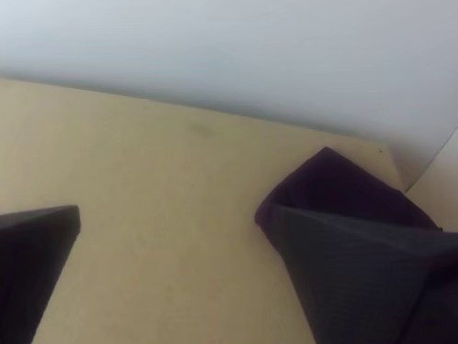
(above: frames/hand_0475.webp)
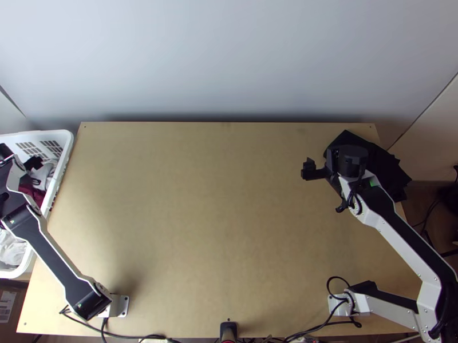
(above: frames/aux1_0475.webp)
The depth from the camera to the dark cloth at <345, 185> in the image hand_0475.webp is 34.8 cm.
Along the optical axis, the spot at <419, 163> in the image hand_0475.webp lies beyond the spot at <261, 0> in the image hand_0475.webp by 29.0 cm.
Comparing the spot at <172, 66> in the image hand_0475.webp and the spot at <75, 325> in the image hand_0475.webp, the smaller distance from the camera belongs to the spot at <75, 325> in the image hand_0475.webp.
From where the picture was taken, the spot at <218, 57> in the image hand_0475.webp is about 48.9 cm away.
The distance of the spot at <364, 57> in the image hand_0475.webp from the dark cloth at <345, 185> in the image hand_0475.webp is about 27.1 cm.
